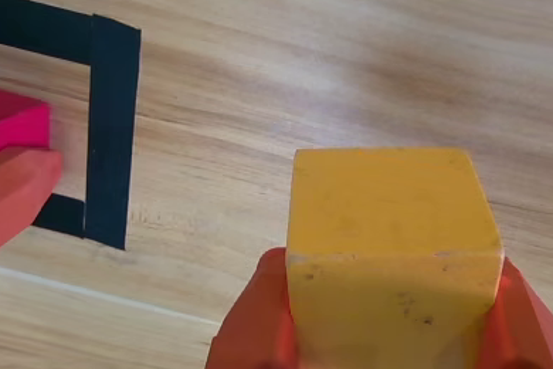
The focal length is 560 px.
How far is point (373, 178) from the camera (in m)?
0.126
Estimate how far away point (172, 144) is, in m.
0.238
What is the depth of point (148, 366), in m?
0.293
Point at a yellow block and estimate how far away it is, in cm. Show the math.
Location: (394, 251)
Opposite edges: (287, 266), (501, 263)
Span in the image = √((501 − 287)² + (266 − 263)²) = 214 px
True span ≈ 4.2 cm
Distance from the camera = focal length × true span ÷ span in the image = 560 × 4.2 ÷ 214 = 11.0 cm
